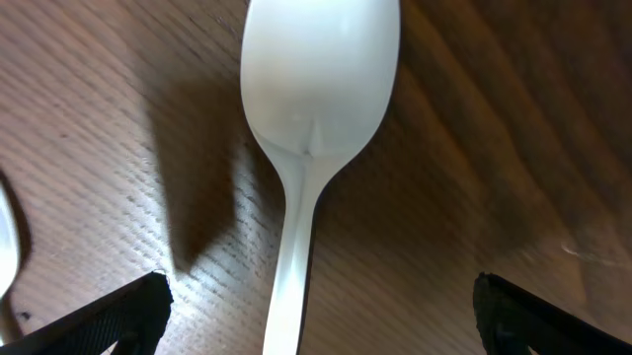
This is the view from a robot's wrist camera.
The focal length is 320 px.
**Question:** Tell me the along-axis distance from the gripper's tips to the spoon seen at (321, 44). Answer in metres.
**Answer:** 0.013 meters

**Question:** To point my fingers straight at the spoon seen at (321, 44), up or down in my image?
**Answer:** up

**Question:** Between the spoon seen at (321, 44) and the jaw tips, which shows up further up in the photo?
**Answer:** the spoon seen at (321, 44)

